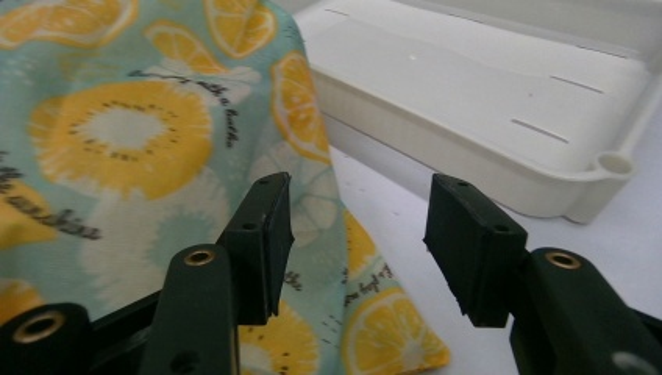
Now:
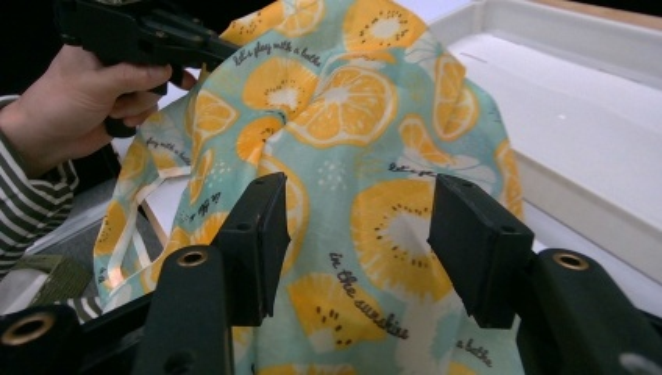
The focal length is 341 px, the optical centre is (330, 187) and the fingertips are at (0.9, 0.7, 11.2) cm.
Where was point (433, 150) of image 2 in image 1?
[210, 64]
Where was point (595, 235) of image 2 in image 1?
[434, 161]
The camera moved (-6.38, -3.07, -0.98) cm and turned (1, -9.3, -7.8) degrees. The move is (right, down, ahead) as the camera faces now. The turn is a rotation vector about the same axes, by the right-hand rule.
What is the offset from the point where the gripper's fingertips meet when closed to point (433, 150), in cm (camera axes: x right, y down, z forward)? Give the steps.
Same point in image 1: (210, 64)
Lens distortion: small
Without the rotation = (210, 64) rotated by (-1, 9.3, 7.8) degrees = (286, 64)
Parallax in x = 286 - 433 = -147 px
Pixels from centre = 286 - 330 = -44 px
Depth = (focal length * move right - pixels from centre * move ahead) / parallax = (341 * (-6.38) - (-44) * (-0.98)) / (-147) = (-2175.58 - 43.12) / (-147) = -2218.7 / (-147) = 15.1 cm
Right of the camera = (x - centre x) * depth / focal length = (433 - 330) * 15.1 / 341 = 4.6 cm
Down from the camera = (y - centre y) * depth / focal length = (150 - 187) * 15.1 / 341 = -1.6 cm
Offset = (right, down, depth) - fingertips = (4.6, -1.6, 15.1) - (0.9, 0.7, 11.2) = (3.7, -2.3, 3.9) cm
Would closing now pinch that exact spot? no
